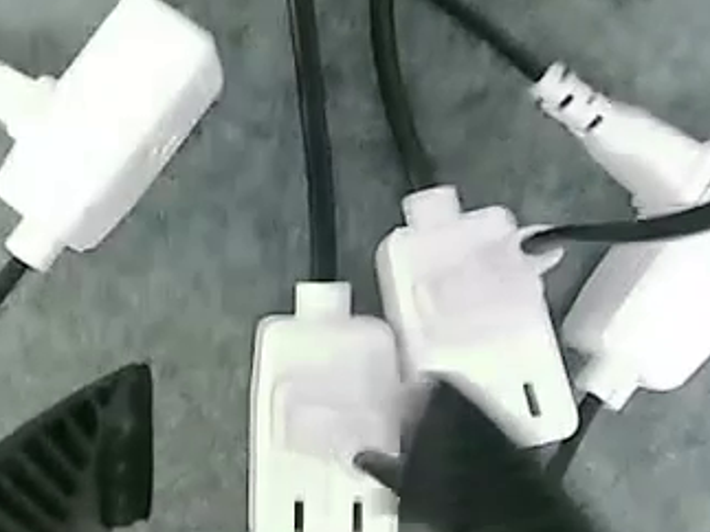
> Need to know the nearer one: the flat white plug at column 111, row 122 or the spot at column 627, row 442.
the flat white plug at column 111, row 122
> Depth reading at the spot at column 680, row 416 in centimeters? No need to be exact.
24 cm
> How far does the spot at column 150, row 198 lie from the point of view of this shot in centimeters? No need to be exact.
22 cm
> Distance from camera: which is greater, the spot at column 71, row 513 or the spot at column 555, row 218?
the spot at column 555, row 218
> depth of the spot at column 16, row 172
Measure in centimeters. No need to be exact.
18 cm
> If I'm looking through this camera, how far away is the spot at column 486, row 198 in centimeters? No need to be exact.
23 cm
